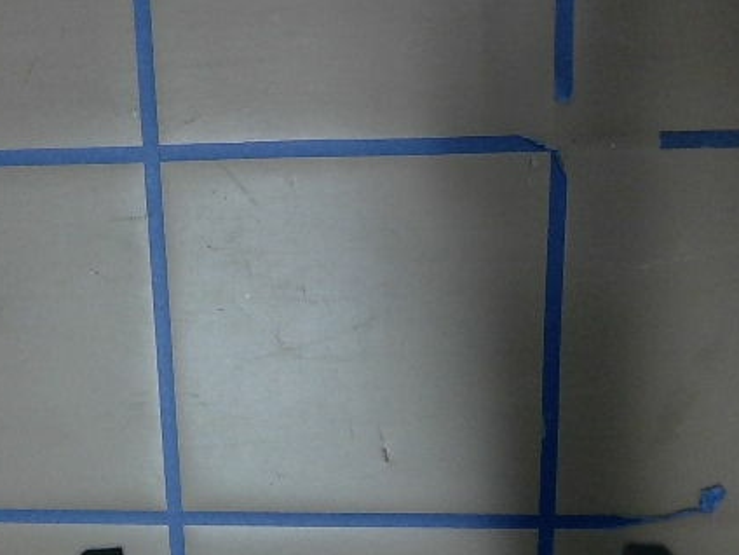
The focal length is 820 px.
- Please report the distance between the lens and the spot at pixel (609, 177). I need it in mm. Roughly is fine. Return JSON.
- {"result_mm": 481}
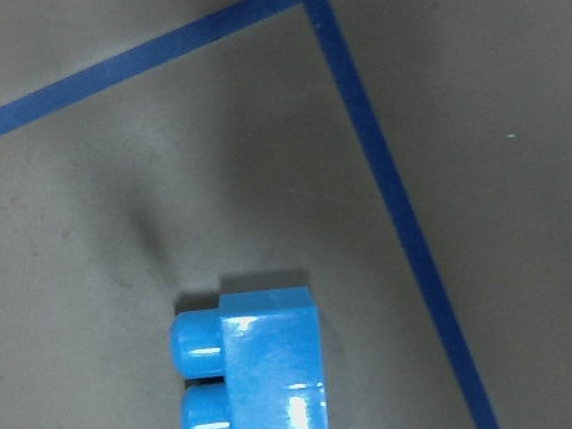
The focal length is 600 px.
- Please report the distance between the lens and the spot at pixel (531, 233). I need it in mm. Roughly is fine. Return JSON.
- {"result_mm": 254}
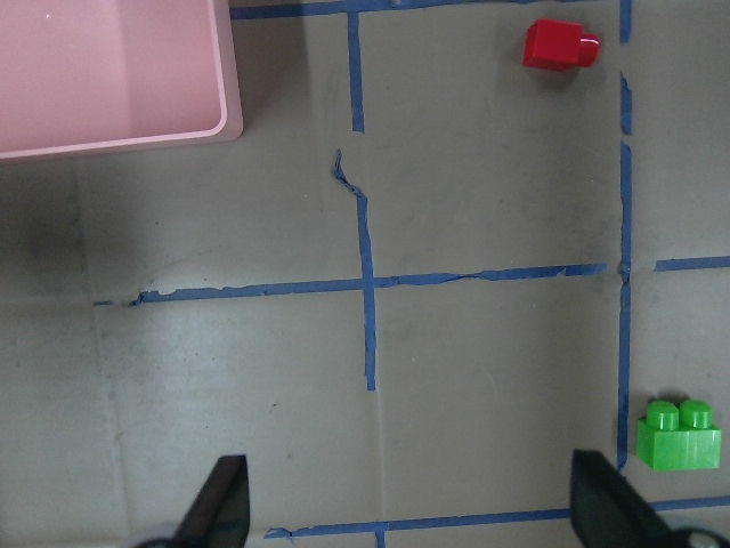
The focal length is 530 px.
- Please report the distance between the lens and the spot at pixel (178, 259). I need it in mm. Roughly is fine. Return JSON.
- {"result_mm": 475}
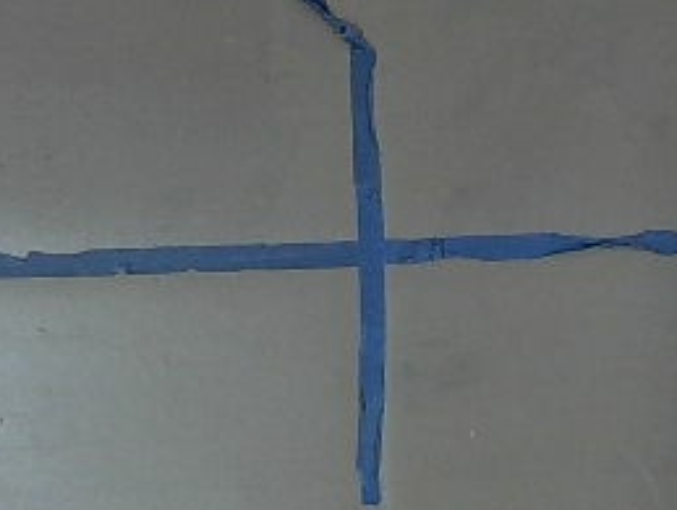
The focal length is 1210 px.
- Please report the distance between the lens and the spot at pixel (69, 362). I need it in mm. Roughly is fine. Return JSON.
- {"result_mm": 471}
